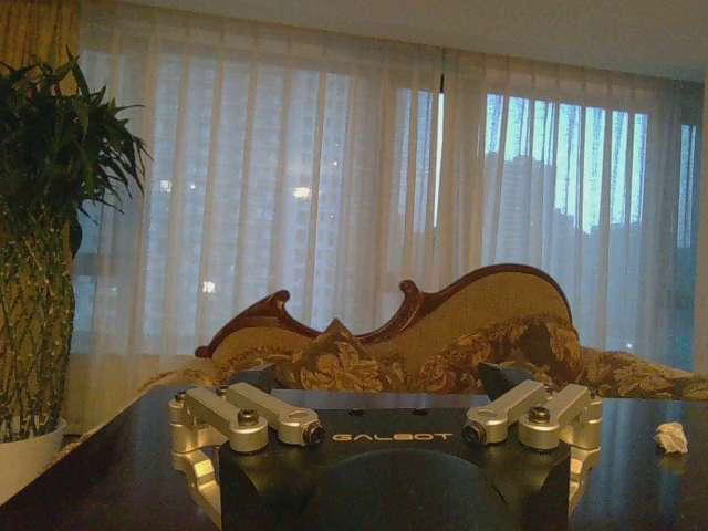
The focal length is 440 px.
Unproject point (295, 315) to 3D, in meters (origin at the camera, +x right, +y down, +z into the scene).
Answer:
(-0.345, 0.252, 2.440)

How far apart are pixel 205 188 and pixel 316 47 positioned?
1.019 meters

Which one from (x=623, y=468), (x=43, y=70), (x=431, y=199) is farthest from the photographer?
(x=431, y=199)

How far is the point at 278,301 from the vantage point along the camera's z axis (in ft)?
6.116

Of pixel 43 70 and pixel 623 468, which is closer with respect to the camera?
pixel 623 468

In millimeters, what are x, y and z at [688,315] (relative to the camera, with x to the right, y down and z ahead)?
(2058, 281, 2689)

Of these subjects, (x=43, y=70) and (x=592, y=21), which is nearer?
(x=43, y=70)

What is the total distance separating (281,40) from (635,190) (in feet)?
7.719

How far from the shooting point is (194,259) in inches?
92.99

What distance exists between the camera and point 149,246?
91.70 inches

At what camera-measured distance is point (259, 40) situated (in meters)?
2.406

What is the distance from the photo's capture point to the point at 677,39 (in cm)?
211.1

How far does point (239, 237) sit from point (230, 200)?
0.206 meters

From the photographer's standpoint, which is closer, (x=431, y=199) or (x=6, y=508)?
(x=6, y=508)

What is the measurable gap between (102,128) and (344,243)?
1.301 m

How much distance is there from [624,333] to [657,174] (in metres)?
1.047

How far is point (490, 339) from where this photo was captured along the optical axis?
5.656 ft

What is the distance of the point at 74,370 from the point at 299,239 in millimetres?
1358

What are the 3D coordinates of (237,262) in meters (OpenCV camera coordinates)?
(-0.663, -0.045, 2.395)

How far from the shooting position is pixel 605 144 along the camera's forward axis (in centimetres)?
272.4

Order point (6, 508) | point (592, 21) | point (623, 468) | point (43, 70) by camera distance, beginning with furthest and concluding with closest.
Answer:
point (592, 21), point (43, 70), point (623, 468), point (6, 508)

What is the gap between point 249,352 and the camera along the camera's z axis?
1.608m

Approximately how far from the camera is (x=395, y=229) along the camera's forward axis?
2.536 metres
